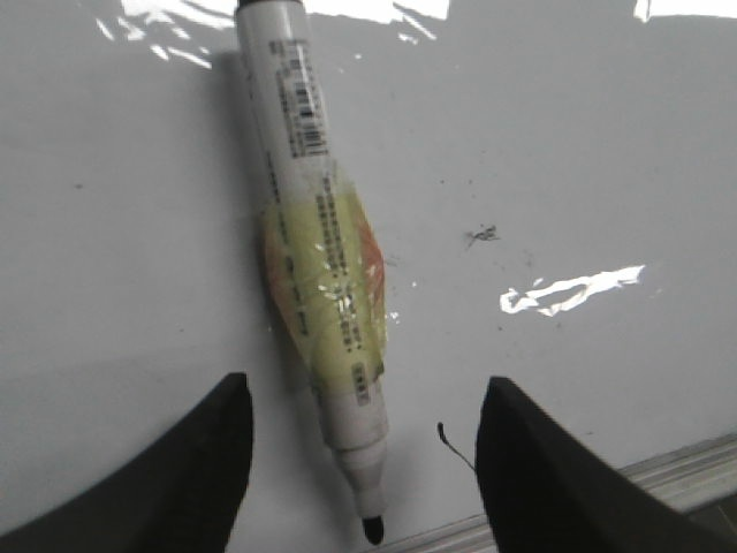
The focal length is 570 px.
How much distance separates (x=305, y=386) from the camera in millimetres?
159

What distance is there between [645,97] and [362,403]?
146 millimetres

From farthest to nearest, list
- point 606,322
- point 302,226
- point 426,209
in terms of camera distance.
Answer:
1. point 606,322
2. point 426,209
3. point 302,226

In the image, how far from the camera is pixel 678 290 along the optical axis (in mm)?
206

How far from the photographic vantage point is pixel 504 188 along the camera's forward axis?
18.0 centimetres

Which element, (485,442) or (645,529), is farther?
(485,442)

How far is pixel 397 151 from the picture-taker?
0.167 m

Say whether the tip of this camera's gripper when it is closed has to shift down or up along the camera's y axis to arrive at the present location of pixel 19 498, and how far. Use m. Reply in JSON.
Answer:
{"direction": "down", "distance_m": 0.025}

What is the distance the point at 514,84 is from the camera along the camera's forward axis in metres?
0.180

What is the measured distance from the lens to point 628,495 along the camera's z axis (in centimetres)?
7.5

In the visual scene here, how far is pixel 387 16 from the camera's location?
0.165m

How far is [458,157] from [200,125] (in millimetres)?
76

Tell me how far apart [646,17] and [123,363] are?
19.9 cm

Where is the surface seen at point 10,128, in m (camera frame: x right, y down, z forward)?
(-0.083, -0.029, 0.133)

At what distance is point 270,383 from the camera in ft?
0.508

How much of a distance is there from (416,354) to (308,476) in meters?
0.046

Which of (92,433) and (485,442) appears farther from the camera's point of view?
(92,433)

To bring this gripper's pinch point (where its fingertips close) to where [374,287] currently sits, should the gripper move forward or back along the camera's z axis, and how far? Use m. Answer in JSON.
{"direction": "forward", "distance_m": 0.031}

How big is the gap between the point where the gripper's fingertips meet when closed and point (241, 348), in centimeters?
4.9

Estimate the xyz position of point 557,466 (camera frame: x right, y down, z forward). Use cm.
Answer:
(2.7, 3.0, 8.2)

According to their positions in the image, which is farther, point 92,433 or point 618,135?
point 618,135

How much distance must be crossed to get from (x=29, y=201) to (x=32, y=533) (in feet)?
0.313

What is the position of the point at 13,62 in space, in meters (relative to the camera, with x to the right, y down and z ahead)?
(-0.083, -0.044, 0.133)

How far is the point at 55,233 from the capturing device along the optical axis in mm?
136

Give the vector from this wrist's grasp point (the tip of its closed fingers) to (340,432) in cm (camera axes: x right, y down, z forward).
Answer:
(-0.7, 1.1, 2.4)

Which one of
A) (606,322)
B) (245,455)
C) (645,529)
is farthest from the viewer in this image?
(606,322)

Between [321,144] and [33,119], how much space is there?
68mm
